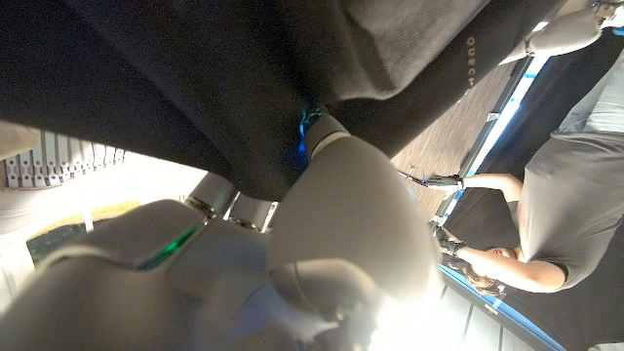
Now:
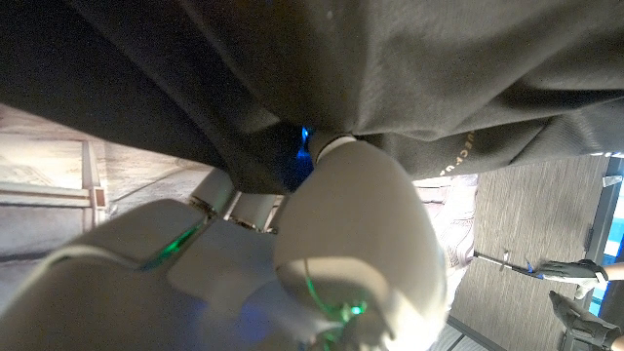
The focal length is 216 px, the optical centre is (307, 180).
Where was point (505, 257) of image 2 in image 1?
[410, 171]
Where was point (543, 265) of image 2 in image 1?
[430, 178]
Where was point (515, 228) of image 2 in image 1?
[423, 149]
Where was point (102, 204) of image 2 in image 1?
out of view
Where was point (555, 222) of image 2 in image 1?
[449, 146]
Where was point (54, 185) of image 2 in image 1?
out of view
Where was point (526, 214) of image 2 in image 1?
[433, 138]
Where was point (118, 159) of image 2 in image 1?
out of view
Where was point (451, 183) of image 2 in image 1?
hidden
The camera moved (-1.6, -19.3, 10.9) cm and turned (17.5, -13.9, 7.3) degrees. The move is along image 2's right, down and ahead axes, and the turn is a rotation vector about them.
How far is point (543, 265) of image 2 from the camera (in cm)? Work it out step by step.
In image 1: (430, 178)
Lens distortion: small, but non-square pixels can throw off triangulation
Depth ≈ 154.3 cm
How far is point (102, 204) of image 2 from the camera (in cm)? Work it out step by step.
In image 1: out of view, so can't triangulate
Depth ≈ 26.6 cm
